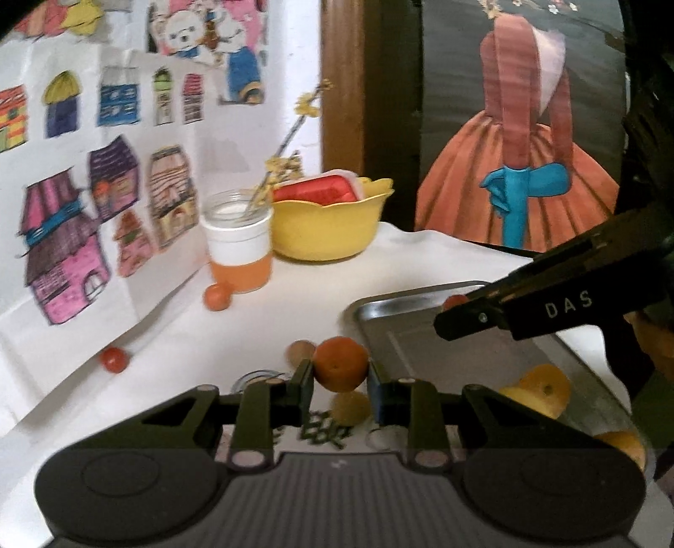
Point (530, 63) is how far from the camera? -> 0.497 meters.
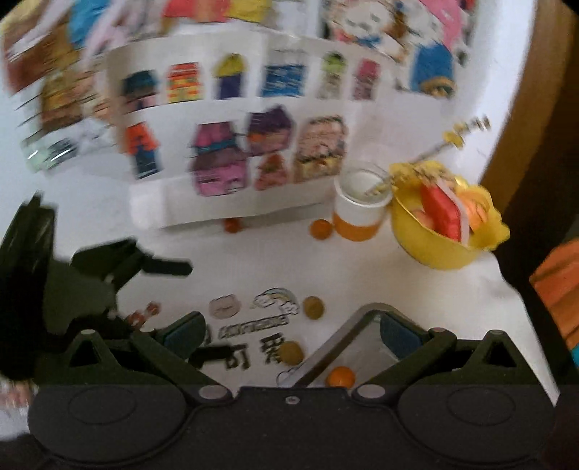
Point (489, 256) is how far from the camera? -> 0.413 meters.
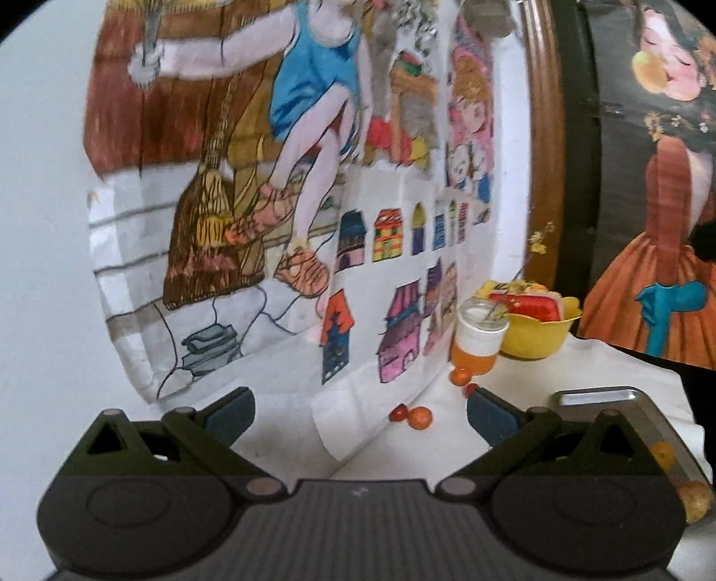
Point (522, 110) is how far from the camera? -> 0.568 meters.
